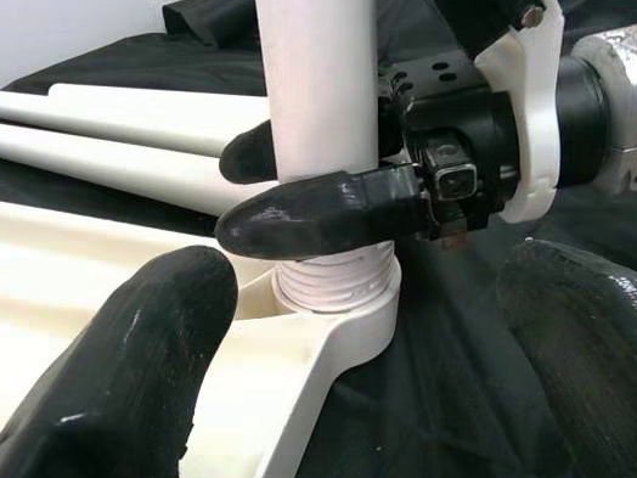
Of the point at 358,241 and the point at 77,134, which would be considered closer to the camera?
the point at 358,241

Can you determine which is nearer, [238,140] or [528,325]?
[528,325]

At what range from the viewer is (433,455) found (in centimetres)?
16.6

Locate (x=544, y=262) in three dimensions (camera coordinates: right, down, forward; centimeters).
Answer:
(3.9, 0.4, 8.5)

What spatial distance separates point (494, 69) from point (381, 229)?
0.060 meters

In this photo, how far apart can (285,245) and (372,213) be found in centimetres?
3.0

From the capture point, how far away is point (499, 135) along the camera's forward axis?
0.151 metres

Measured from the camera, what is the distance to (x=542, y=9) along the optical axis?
0.126 m

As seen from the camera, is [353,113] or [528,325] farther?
[353,113]

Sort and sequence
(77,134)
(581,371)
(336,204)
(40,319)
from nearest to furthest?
(581,371) < (336,204) < (40,319) < (77,134)

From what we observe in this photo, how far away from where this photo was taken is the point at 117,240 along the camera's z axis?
226 mm

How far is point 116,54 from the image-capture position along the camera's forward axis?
1.776 feet

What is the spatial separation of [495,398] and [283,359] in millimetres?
80

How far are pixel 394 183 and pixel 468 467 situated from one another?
98 millimetres

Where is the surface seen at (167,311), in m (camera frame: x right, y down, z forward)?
(-0.022, 0.011, 0.072)

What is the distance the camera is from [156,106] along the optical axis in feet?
1.123

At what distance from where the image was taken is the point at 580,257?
0.079m

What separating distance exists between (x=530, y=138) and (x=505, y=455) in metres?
0.105

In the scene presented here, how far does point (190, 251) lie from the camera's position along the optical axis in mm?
94

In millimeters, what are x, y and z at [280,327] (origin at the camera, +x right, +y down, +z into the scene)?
(-14, 33, 184)

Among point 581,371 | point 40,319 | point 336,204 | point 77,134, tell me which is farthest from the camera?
point 77,134

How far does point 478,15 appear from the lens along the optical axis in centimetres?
13.0

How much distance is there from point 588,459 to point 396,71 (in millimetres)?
133
